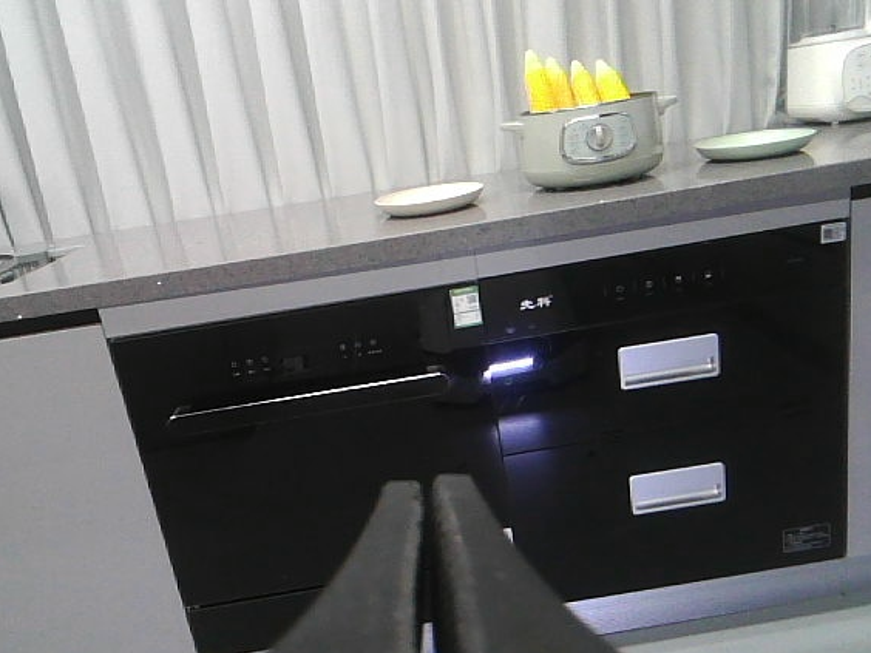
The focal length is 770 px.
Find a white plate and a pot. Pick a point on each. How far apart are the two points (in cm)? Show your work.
White plate: pixel (769, 142), depth: about 128.8 cm
Pot: pixel (604, 142), depth: about 124.3 cm
Difference in the image plane: about 28.5 cm
Depth difference = 128.8 - 124.3 = 4.5 cm
Total distance = sqrt(difference in the image plane^2 + depth difference^2) = sqrt(28.5^2 + 4.5^2) = 28.9 cm
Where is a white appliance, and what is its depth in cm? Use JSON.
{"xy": [848, 62], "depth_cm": 153.2}
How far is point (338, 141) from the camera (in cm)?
175.7
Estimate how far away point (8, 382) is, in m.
1.21
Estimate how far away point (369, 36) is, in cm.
168.6
